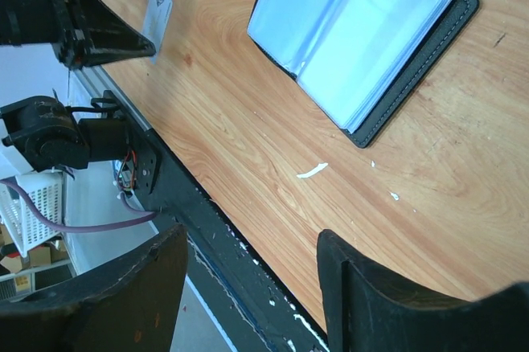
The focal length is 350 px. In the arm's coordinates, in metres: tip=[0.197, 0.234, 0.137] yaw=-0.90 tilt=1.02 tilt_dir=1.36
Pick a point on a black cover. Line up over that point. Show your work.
Black cover: at (416, 70)
Spot straight below the gripper: (387, 196)
Gap right in the image ≈ 0.018 m
Gap up in the image ≈ 0.079 m
Image right, in the arm's axes = (cos(yaw), sin(yaw)) = (cos(-0.90), sin(-0.90)) = (0.622, -0.783)
Image up, in the arm's axes = (-sin(yaw), cos(yaw)) = (0.783, 0.622)
Move = gap right * image right + gap up * image up = 0.018 * (0.622, -0.783) + 0.079 * (0.783, 0.622) = (0.073, 0.035) m
Goal = tip + move = (0.197, 0.234) + (0.073, 0.035) = (0.270, 0.269) m
Length of the move = sqrt(0.073^2 + 0.035^2) = 0.081 m
Already lined up (within 0.02 m)? 0.081 >= 0.02, so no
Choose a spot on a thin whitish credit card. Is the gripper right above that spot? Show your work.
Thin whitish credit card: at (156, 28)
Spot straight below the gripper: (387, 196)
Gap right in the image ≈ -0.311 m
Gap up in the image ≈ 0.174 m
Image right, in the arm's axes = (cos(yaw), sin(yaw)) = (cos(-0.90), sin(-0.90)) = (0.622, -0.783)
Image up, in the arm's axes = (-sin(yaw), cos(yaw)) = (0.783, 0.622)
Move = gap right * image right + gap up * image up = -0.311 * (0.622, -0.783) + 0.174 * (0.783, 0.622) = (-0.057, 0.352) m
Goal = tip + move = (0.197, 0.234) + (-0.057, 0.352) = (0.140, 0.586) m
Length of the move = sqrt((-0.057)^2 + 0.352^2) = 0.357 m
Lined up (within 0.02 m)? 0.357 >= 0.02, so no
